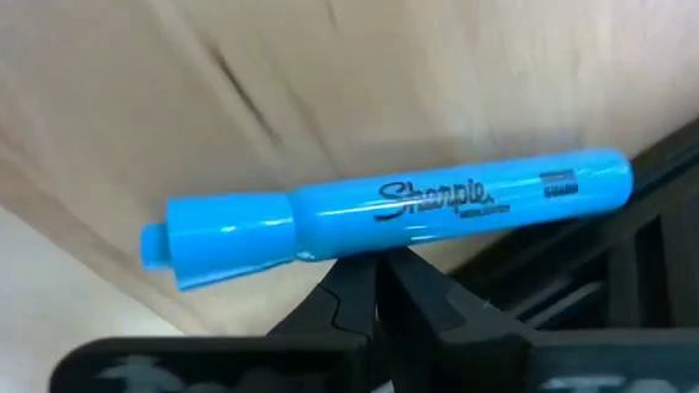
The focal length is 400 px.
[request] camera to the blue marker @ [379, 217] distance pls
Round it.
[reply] 9 cm.
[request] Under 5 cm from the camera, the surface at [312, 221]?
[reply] No.
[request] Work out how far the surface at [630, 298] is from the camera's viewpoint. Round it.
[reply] 11 cm.
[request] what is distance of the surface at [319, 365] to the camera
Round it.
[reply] 4 cm.
